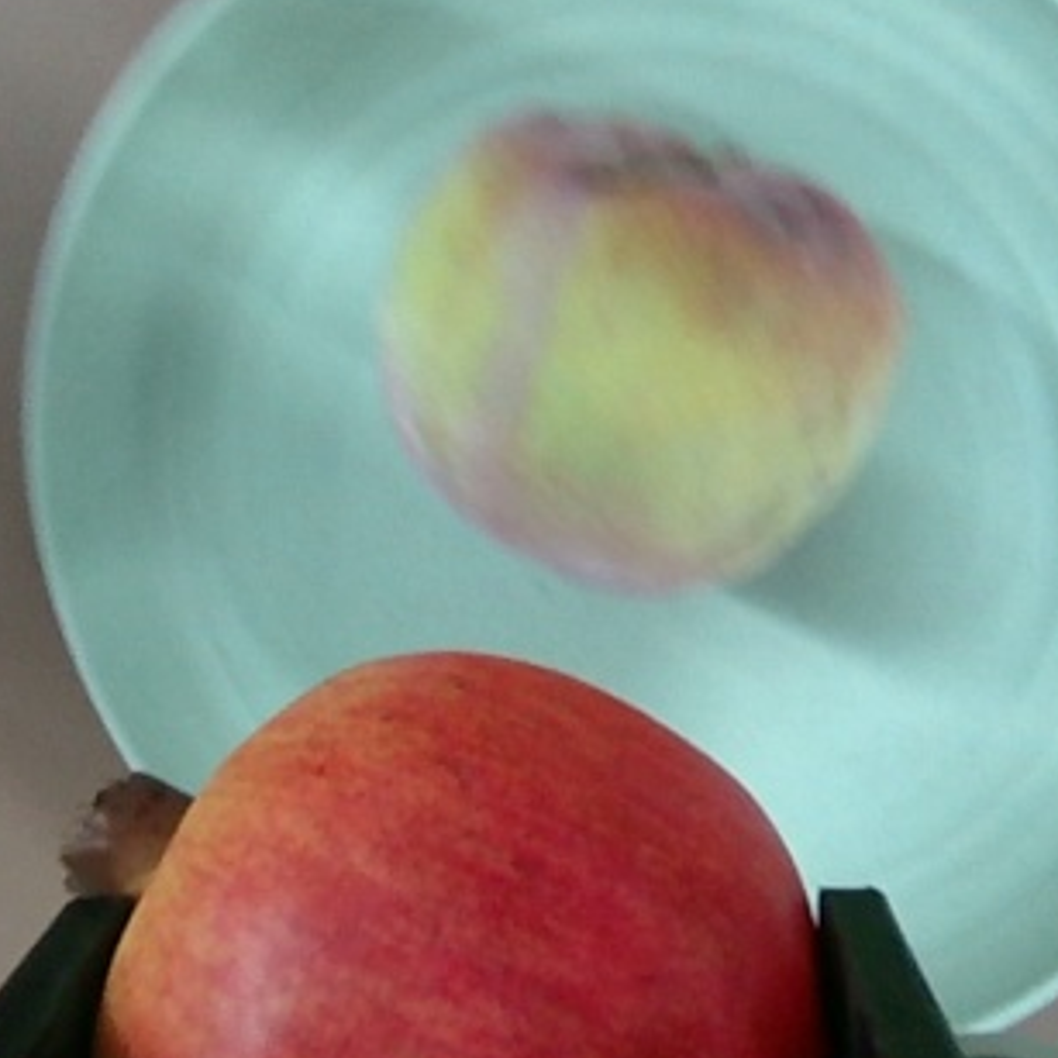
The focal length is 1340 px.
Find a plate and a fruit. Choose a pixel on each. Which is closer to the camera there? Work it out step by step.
Plate: at (997, 697), depth ≈ 24.1 cm
Fruit: at (463, 1001), depth ≈ 11.5 cm
Compare the depths: 11.5 < 24.1
Answer: fruit
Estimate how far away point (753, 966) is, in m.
0.126
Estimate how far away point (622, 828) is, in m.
0.128
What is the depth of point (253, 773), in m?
0.134
